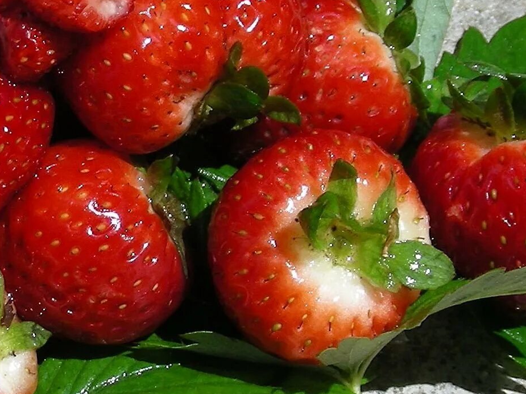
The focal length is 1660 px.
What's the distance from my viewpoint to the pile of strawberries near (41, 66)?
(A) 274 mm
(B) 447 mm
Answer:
(A) 274 mm
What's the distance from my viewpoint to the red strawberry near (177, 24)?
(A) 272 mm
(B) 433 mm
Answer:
(A) 272 mm
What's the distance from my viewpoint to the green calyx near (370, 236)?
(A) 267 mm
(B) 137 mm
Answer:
(A) 267 mm
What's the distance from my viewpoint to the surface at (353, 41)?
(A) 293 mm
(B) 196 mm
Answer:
(A) 293 mm
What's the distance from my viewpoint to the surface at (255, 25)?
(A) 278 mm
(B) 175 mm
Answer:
(A) 278 mm
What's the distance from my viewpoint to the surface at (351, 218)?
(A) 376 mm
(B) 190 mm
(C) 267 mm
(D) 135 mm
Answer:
(C) 267 mm
